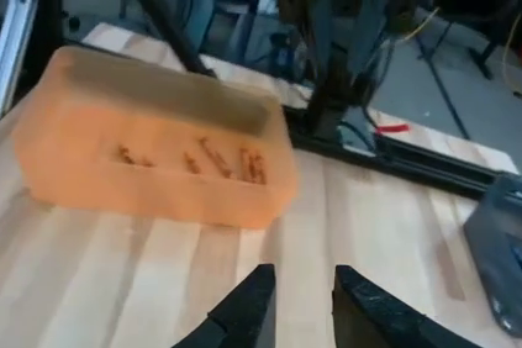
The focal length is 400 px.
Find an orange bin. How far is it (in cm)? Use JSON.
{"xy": [148, 141], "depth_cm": 46.8}
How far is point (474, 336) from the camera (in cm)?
41.9
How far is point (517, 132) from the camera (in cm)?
322.4
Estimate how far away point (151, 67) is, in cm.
46.5
